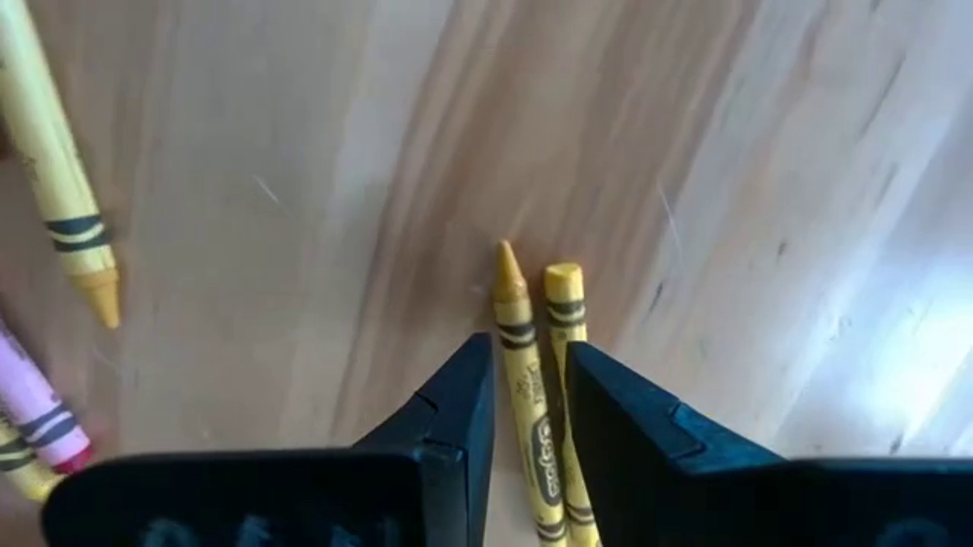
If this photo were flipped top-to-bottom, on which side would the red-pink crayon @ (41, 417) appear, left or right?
Left.
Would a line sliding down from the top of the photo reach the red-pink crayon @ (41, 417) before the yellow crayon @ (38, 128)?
No.
